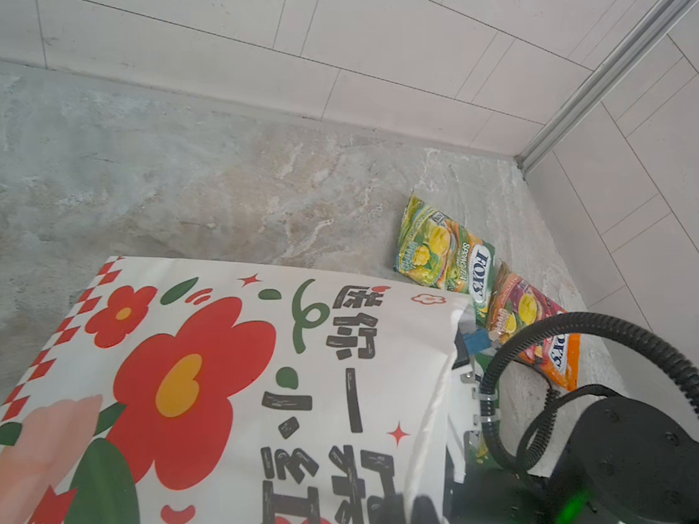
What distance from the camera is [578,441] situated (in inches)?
7.72

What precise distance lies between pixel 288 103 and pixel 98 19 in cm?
23.1

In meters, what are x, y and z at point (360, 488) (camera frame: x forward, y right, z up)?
(0.152, 0.005, -0.077)

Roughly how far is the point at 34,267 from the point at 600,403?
0.450 m

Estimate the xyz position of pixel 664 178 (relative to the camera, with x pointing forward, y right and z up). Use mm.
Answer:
(641, 525, 130)

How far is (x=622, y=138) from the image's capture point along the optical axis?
0.701 m

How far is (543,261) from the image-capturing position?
70.9 centimetres

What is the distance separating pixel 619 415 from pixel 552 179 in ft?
2.382

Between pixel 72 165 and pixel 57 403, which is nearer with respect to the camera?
pixel 57 403

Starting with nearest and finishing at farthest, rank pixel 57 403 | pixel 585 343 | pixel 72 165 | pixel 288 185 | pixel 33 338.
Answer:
pixel 57 403 < pixel 33 338 < pixel 72 165 < pixel 288 185 < pixel 585 343

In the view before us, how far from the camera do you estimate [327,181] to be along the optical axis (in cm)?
59.0

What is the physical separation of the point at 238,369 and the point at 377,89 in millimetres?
547

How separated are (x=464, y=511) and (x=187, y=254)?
1.166 ft

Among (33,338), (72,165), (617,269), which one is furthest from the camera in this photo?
(617,269)

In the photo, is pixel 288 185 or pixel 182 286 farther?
pixel 288 185

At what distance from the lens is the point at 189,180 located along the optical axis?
506 millimetres

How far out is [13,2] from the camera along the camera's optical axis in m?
0.474

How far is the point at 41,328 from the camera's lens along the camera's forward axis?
380 millimetres

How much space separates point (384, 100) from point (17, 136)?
453 millimetres

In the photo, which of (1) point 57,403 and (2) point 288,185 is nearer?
(1) point 57,403

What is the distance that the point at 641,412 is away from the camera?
0.200 meters

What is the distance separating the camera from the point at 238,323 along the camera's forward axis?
231 mm

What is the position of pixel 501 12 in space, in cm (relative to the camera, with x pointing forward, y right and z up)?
(59.0, 22.0, 33.4)
